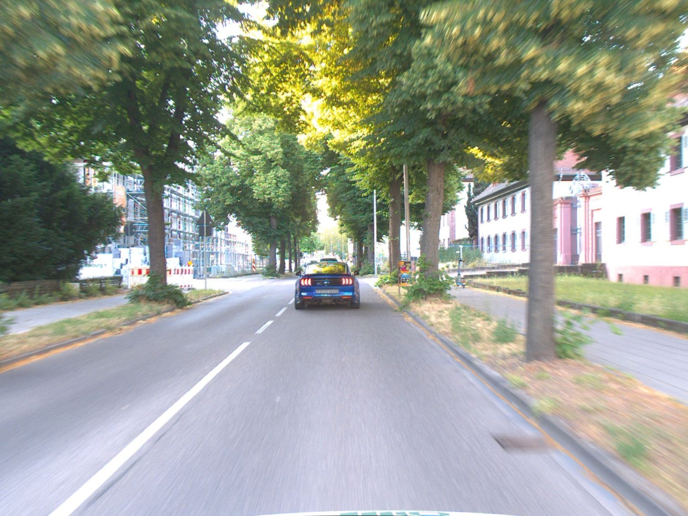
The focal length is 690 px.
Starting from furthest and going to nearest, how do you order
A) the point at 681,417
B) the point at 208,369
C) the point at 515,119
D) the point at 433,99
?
the point at 515,119 → the point at 433,99 → the point at 208,369 → the point at 681,417

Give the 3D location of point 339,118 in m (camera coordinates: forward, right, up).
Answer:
(31.60, -0.18, 6.07)

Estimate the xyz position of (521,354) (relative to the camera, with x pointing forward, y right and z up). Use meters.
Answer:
(9.61, 2.47, -1.28)

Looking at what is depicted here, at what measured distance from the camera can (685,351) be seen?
10243 mm

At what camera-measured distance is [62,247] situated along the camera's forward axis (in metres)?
26.4

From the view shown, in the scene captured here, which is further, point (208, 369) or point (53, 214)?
point (53, 214)

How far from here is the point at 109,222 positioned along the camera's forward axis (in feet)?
95.5

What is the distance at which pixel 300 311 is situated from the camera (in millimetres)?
20108

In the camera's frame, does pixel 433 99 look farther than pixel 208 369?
Yes

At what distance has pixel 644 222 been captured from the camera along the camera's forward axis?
3409 cm

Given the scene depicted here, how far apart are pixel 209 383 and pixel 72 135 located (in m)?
17.4

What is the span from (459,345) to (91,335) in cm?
766

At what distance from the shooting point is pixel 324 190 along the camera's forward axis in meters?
68.7

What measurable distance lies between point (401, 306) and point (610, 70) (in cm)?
1310

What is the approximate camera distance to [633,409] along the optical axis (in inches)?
257

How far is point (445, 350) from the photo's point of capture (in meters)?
11.9

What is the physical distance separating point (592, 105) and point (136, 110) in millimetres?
15763

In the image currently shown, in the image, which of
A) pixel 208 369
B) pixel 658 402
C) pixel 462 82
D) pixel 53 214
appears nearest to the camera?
pixel 658 402

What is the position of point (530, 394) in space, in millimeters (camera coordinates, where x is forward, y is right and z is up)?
(7385, 1997, -1386)

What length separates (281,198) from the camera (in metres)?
53.2

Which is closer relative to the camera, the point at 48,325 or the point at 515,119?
the point at 48,325

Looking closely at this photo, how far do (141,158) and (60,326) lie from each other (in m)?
7.39

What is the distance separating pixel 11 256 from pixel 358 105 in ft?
47.5
